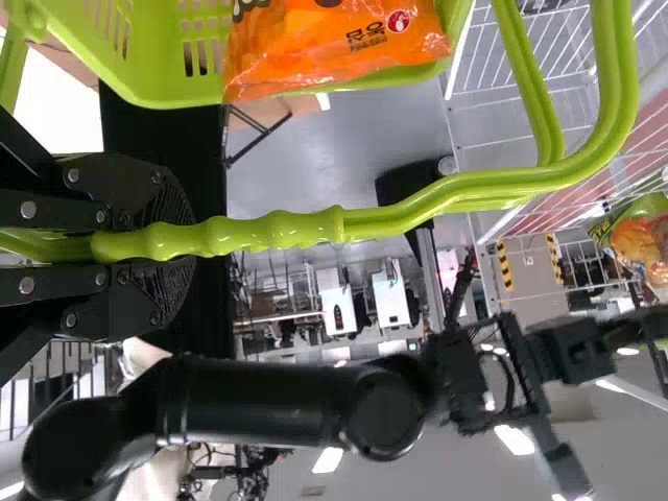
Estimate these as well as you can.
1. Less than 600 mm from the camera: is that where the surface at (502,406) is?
yep
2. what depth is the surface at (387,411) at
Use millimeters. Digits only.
339
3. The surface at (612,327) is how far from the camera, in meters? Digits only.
0.37
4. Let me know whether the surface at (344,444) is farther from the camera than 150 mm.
yep
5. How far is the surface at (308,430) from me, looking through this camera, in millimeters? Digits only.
345
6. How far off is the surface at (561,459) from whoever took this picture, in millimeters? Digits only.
363
